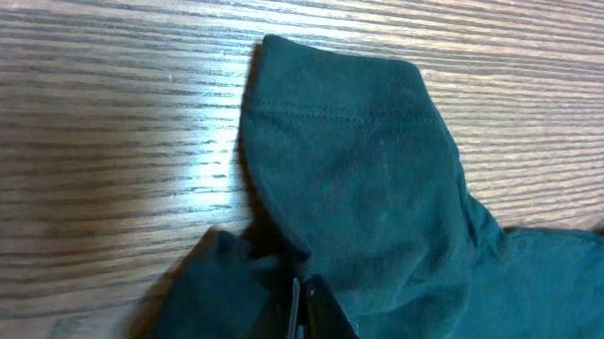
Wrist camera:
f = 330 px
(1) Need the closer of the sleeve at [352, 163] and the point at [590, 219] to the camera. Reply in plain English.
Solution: The sleeve at [352, 163] is nearer.
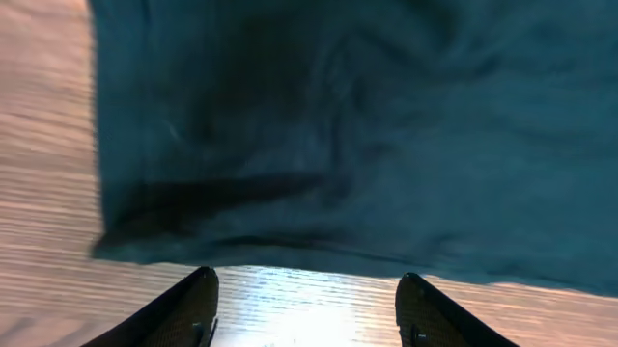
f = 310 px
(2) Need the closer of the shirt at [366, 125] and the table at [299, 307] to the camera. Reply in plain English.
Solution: The shirt is nearer.
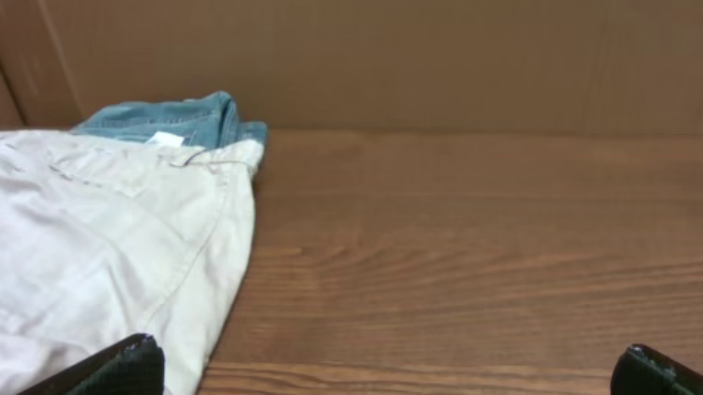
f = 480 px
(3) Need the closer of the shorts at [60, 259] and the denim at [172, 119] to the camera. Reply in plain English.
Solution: The shorts is nearer.
